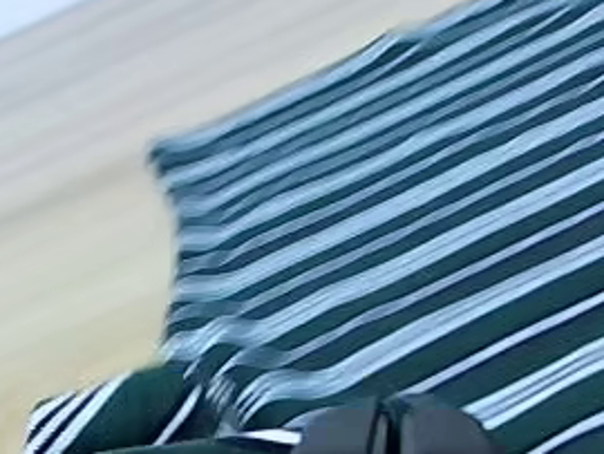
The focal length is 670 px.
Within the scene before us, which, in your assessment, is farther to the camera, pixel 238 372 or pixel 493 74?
pixel 493 74

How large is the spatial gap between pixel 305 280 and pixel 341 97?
0.441 ft

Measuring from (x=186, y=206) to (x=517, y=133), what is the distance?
0.458 ft

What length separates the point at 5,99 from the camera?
53.6 cm

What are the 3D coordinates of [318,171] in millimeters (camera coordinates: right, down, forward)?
(7, -22, 280)

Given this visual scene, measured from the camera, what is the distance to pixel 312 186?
0.893ft

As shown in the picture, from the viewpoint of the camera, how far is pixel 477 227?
0.689 feet

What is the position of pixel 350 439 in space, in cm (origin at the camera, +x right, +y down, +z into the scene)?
(0.6, 2.6, 8.0)

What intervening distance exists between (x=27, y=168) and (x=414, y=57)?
22.6 centimetres

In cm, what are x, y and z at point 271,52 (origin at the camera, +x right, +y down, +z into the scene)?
(-1.6, -9.8, 41.8)

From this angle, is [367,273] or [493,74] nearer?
[367,273]

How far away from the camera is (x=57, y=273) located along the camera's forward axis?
0.296m

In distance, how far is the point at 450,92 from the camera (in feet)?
0.960

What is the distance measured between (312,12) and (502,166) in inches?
9.83

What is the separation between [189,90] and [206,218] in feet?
0.515

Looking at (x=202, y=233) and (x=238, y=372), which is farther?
(x=202, y=233)

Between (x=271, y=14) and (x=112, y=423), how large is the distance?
0.358 meters

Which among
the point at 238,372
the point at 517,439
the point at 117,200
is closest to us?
the point at 517,439

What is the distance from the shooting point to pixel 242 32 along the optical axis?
1.545ft

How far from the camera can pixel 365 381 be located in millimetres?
169

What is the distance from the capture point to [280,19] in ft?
1.524

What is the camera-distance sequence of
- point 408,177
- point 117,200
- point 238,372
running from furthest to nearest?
point 117,200, point 408,177, point 238,372

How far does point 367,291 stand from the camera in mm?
204
